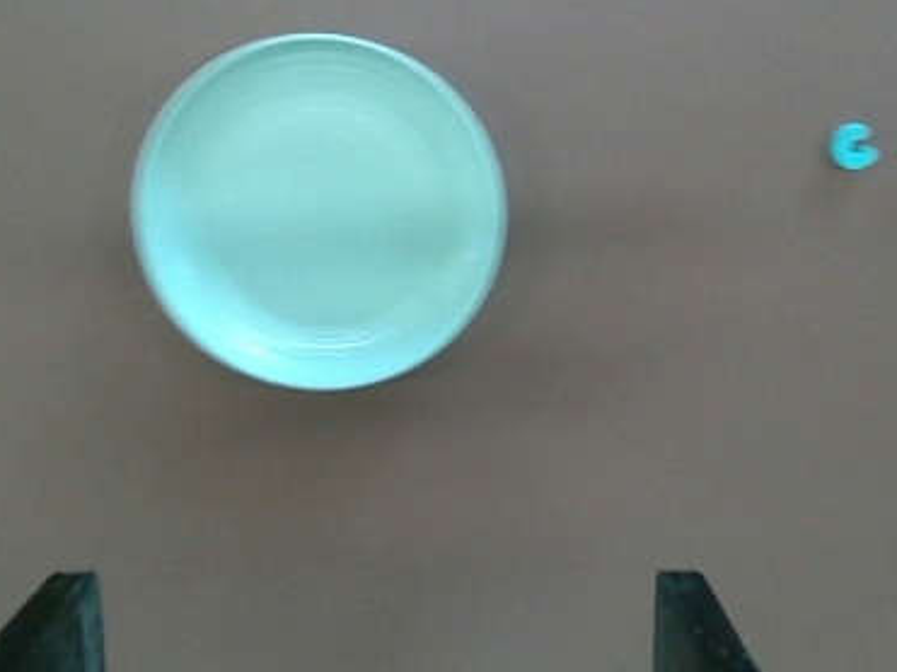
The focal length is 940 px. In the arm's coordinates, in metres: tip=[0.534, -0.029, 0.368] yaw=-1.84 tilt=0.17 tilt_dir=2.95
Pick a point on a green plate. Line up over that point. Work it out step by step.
Green plate: at (320, 209)
Going straight down, the gripper lands at: (412, 181)
Offset right in the picture ~ -0.051 m
Offset up in the picture ~ -0.014 m
Picture right, in the arm's axes = (cos(yaw), sin(yaw)) = (cos(-1.84), sin(-1.84)) = (-0.266, -0.964)
Picture up, in the arm's axes = (-sin(yaw), cos(yaw)) = (0.964, -0.266)
Move = offset right * picture right + offset up * picture up = -0.051 * (-0.266, -0.964) + (-0.014) * (0.964, -0.266) = (0.000, 0.053) m
Target = tip + move = (0.534, -0.029) + (0.000, 0.053) = (0.534, 0.024) m
Distance to move = sqrt(0.000**2 + 0.053**2) = 0.053 m
Lined up before moving (within 0.02 m)? 0.053 >= 0.02, so no
